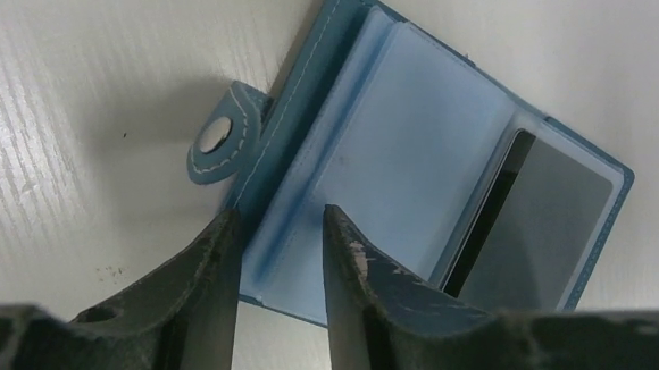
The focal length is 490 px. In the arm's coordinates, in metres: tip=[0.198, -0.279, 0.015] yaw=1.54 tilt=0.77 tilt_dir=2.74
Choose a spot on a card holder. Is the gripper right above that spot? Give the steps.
Card holder: at (467, 182)
Where the gripper would land: (276, 213)
Gap right in the image ≈ 0.071 m
Gap up in the image ≈ 0.004 m
Image right, in the arm's axes = (cos(yaw), sin(yaw)) = (cos(1.54), sin(1.54)) = (0.031, 1.000)
Image up, in the arm's axes = (-sin(yaw), cos(yaw)) = (-1.000, 0.031)
Move = gap right · image right + gap up · image up = 0.071 · (0.031, 1.000) + 0.004 · (-1.000, 0.031) = (-0.002, 0.071) m
New position = tip + move = (0.198, -0.279) + (-0.002, 0.071) = (0.196, -0.208) m
Distance to move = √((-0.002)² + 0.071²) = 0.071 m
Lined up (within 0.02 m)? 0.071 ≥ 0.02, so no
